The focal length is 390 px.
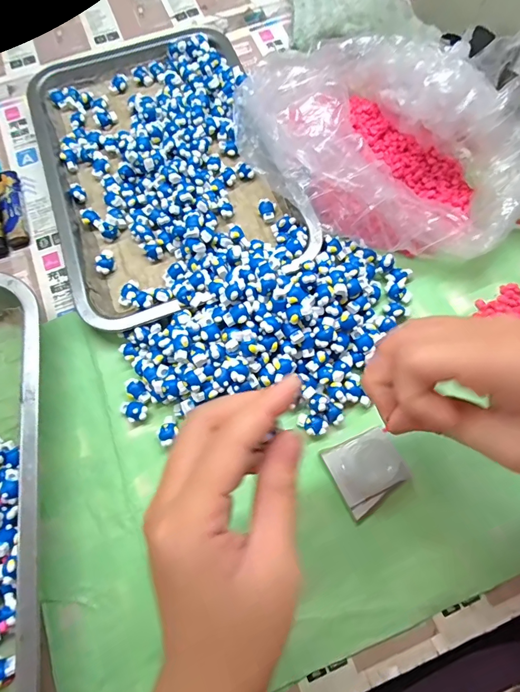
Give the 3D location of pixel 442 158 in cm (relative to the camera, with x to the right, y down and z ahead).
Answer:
(16.2, -16.7, 34.9)

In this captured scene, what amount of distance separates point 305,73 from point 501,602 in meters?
0.390

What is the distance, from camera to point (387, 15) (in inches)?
16.27

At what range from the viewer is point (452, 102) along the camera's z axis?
293 millimetres

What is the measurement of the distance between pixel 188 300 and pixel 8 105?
12.58 inches

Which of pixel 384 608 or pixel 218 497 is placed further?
pixel 384 608

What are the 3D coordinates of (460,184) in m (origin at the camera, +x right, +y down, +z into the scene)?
(0.176, -0.143, 0.345)

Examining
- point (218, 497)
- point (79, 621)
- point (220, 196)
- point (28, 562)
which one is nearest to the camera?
point (218, 497)

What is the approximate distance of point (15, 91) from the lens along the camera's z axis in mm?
419

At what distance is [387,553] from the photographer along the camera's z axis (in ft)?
0.866

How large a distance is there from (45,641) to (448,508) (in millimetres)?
284

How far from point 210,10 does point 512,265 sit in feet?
1.449

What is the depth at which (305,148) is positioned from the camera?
30.3cm

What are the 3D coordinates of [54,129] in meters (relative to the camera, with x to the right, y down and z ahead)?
(-0.204, -0.214, 0.388)

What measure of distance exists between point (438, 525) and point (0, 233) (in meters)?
0.430

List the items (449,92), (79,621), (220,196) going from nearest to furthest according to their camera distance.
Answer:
(79,621), (449,92), (220,196)

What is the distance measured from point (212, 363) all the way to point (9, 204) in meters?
0.253

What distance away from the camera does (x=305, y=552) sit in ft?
0.864

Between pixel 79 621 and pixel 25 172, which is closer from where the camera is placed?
pixel 79 621

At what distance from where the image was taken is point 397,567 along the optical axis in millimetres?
261

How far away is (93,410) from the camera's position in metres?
0.305

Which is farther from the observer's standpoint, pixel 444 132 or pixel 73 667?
pixel 444 132

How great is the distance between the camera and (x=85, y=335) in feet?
1.064
